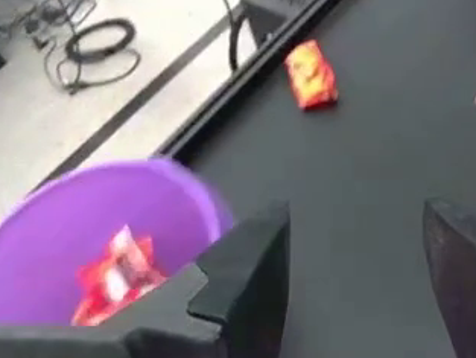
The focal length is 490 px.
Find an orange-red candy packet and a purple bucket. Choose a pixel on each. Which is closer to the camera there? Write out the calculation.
Orange-red candy packet: at (310, 70), depth ≈ 45.4 cm
Purple bucket: at (17, 288), depth ≈ 27.9 cm
Depths: 27.9 < 45.4
Closer to the camera: purple bucket
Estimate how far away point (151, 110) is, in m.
1.78
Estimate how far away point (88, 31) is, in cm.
222.7
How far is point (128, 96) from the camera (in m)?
1.86
